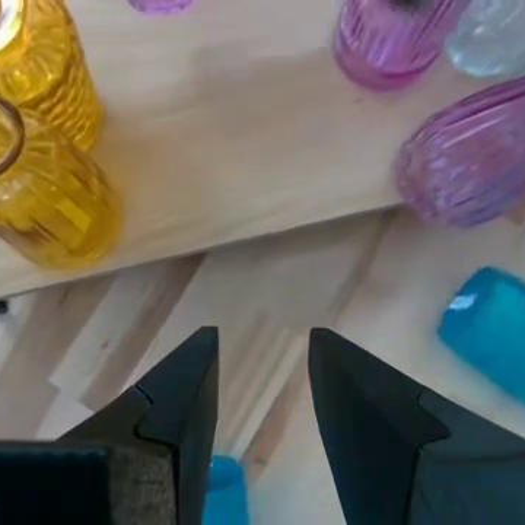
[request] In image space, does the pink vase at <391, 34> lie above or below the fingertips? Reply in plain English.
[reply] The pink vase at <391, 34> appears above the fingertips in the 2D image.
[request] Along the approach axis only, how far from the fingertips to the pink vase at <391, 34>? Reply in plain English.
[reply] Roughly 7.2 inches ahead of the tips.
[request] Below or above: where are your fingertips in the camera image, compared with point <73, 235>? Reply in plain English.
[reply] In the camera image, the fingertips are below point <73, 235>.
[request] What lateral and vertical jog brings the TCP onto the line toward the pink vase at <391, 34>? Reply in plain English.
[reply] 3.0 inches to the right and 3.4 inches up to line up with the pink vase at <391, 34>.
